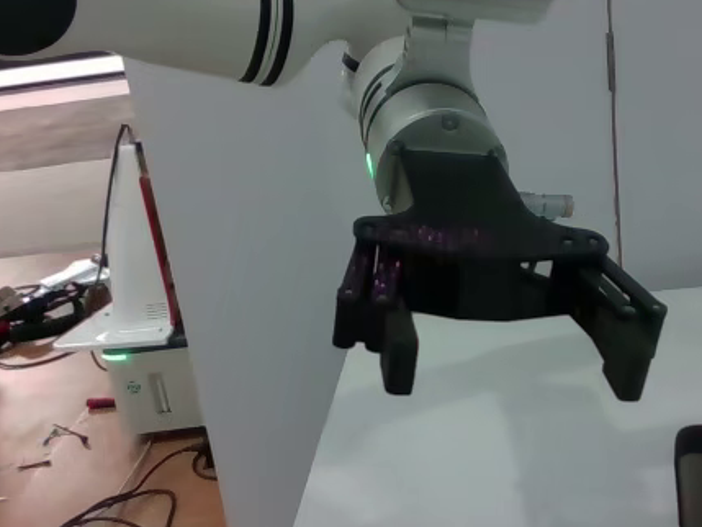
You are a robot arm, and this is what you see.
the depth at the spot at pixel (97, 208)? In metres, please. Answer in JSON. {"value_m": 4.06}
What's the distance to the spot at pixel (701, 23) from the camera position? In metres, please. Answer in JSON. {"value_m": 0.75}
the depth at the spot at pixel (7, 241)? In metres, please. Answer in JSON. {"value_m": 3.90}
What's the camera depth reading for the spot at pixel (28, 187)? In metres, please. Answer in JSON. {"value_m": 4.35}
